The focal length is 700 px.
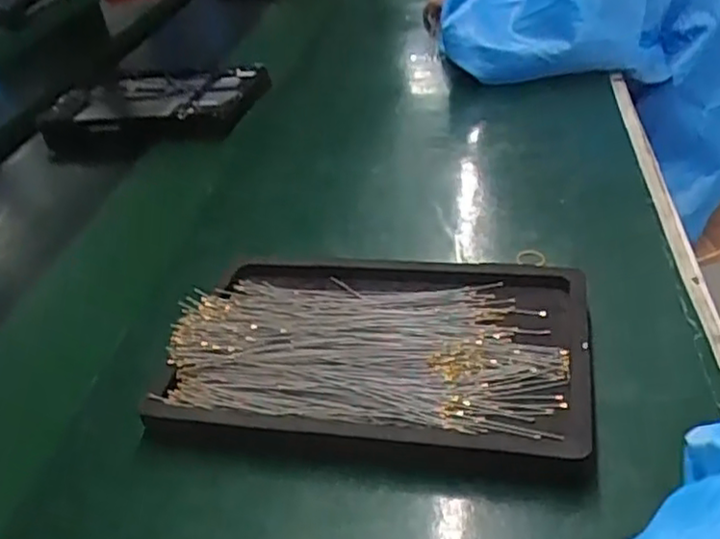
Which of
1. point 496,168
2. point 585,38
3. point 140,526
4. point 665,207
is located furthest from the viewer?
point 585,38

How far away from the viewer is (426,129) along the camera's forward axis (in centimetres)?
72.6

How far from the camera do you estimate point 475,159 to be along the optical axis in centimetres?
64.4

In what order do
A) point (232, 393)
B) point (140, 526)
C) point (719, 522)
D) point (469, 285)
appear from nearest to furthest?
point (719, 522)
point (140, 526)
point (232, 393)
point (469, 285)

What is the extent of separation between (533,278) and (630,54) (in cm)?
40.9

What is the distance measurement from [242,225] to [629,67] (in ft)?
1.49

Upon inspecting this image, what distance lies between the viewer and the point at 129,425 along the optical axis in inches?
16.34

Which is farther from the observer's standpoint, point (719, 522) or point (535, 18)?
point (535, 18)

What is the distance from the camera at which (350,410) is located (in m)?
0.38

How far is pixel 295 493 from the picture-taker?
36.5cm

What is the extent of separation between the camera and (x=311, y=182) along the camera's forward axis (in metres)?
0.64

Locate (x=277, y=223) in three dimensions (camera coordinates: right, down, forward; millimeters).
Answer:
(-72, -40, 612)

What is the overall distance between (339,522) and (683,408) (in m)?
0.19

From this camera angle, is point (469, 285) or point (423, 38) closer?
point (469, 285)

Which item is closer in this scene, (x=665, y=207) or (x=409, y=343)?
(x=409, y=343)

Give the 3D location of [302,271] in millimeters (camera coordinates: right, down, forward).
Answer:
(-40, 2, 491)

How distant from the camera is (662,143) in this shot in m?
0.83

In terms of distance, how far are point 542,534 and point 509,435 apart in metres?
0.05

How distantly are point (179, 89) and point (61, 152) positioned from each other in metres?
0.16

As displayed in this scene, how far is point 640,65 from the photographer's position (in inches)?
29.70

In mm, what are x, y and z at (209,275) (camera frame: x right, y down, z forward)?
(-121, 5, 562)

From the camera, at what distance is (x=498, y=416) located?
0.37m

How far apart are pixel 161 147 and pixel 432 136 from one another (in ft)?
0.96
